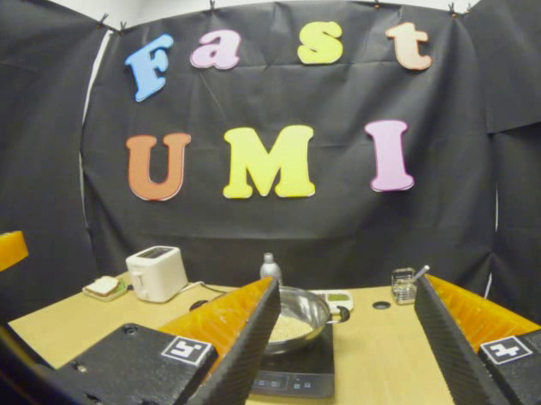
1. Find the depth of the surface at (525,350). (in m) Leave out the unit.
0.047
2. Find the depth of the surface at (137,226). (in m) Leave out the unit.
1.103
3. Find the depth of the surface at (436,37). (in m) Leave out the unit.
0.891
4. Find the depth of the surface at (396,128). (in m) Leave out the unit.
0.938
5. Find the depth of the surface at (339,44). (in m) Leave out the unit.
1.018
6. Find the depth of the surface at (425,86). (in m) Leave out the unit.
0.905
